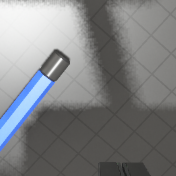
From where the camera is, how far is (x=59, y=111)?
23.1 cm

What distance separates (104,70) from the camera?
9.00 inches

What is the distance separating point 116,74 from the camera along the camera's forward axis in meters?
0.23

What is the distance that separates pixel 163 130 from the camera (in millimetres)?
239

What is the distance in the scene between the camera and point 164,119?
0.24 m

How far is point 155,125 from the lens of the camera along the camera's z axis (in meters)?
0.24

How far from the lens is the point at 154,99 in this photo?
0.23 metres
